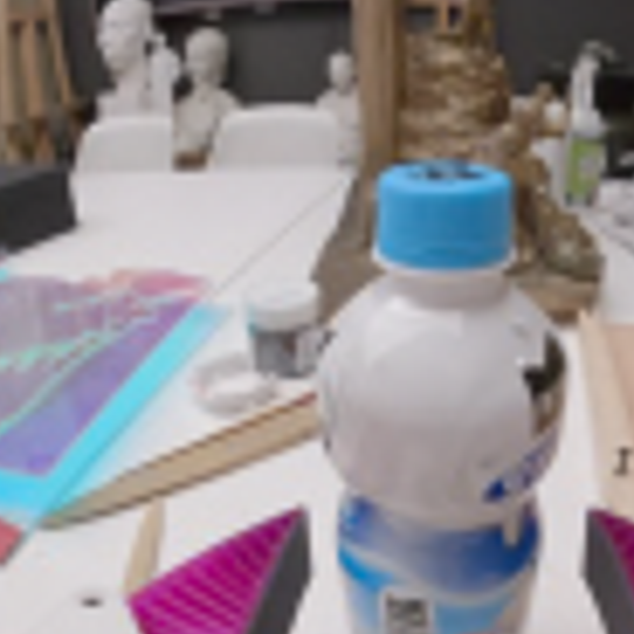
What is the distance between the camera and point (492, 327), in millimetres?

roughly 123 mm

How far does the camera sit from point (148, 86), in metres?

roughly 2.332 m

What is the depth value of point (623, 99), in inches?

roughly 79.4 in

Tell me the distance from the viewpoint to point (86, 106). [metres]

roughly 2.689 m

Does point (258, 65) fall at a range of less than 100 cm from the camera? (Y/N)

N

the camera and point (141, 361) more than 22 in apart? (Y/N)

N

